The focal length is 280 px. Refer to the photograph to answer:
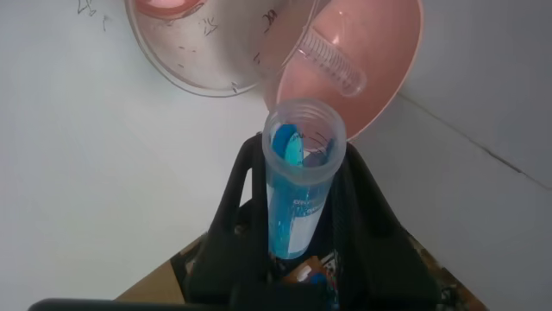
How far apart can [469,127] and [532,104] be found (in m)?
0.088

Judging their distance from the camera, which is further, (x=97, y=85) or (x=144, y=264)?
(x=144, y=264)

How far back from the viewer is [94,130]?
0.217 meters

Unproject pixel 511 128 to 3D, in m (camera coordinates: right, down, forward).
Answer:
(0.255, -0.033, 0.298)

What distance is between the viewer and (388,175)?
558mm

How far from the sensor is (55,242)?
265 millimetres

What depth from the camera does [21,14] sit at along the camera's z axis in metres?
0.153

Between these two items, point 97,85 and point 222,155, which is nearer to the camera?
point 97,85

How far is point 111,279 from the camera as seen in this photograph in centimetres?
34.8

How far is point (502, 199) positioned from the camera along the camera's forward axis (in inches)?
14.82

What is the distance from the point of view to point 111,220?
28.6 cm

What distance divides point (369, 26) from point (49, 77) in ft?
0.827

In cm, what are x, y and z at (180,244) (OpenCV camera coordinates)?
(-12.7, 11.6, 38.0)

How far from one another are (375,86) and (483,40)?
0.104 m

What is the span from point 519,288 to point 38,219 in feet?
2.049

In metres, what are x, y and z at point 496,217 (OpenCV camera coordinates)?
(0.327, 0.086, 0.408)

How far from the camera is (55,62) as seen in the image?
0.575 ft

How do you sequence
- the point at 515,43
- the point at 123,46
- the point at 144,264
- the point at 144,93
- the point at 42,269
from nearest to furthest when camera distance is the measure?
the point at 123,46
the point at 144,93
the point at 515,43
the point at 42,269
the point at 144,264

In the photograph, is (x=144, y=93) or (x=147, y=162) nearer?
(x=144, y=93)

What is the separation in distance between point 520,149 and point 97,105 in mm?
416

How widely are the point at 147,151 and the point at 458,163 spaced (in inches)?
16.46

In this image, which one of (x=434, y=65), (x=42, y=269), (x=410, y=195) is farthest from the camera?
(x=410, y=195)

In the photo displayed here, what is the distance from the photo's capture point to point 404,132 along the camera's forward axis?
18.75 inches
